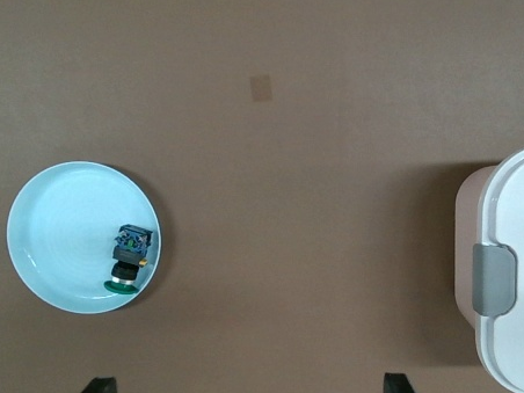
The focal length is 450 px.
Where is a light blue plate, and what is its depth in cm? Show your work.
Position in the image: (67, 213)
Edge pixels: (7, 237), (159, 237)
Span in pixels = 159 - 7 = 152 px
Physical span ≈ 18.2 cm
Depth = focal length × physical span / span in pixels = 450 × 18.2 / 152 = 53.9 cm
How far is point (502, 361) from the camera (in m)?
0.405
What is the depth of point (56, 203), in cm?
54.5
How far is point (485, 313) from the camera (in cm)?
39.9
